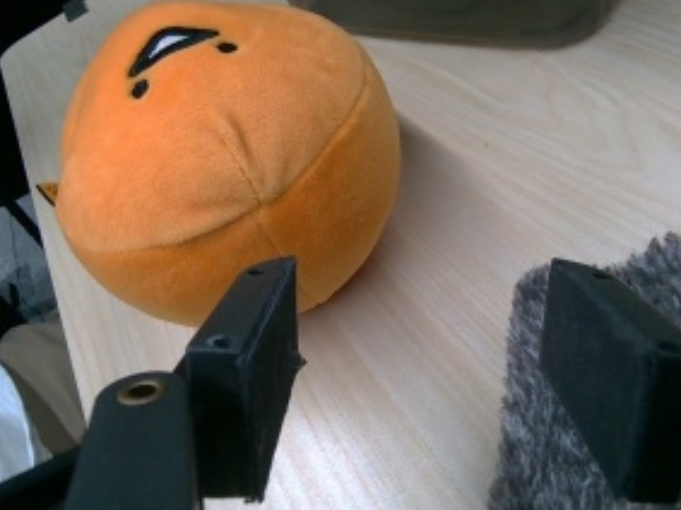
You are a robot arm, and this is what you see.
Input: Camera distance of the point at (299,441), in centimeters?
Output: I'd estimate 18 cm.
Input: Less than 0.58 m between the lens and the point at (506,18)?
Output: yes
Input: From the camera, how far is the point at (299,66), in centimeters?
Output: Somewhere near 15 cm.
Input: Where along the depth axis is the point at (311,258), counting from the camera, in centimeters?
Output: That's 16 cm.
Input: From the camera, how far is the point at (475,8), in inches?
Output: 11 in.
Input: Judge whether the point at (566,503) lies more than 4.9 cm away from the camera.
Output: yes
